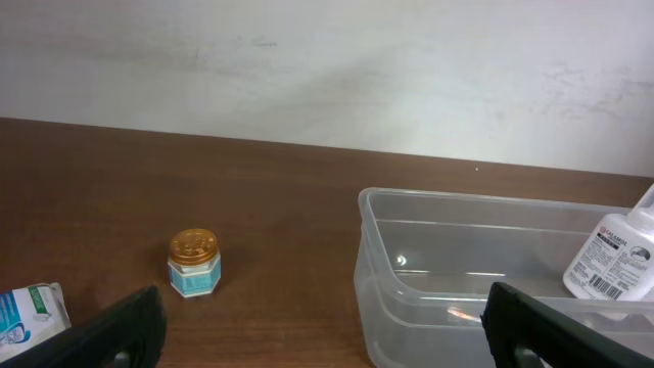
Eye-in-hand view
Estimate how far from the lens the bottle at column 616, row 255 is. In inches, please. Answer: 13.0
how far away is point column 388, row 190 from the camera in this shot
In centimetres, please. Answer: 31.4
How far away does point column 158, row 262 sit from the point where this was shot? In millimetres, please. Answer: 327
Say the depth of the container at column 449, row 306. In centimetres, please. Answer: 21.7
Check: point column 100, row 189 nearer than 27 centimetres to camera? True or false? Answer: false
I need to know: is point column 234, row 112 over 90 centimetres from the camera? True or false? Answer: false
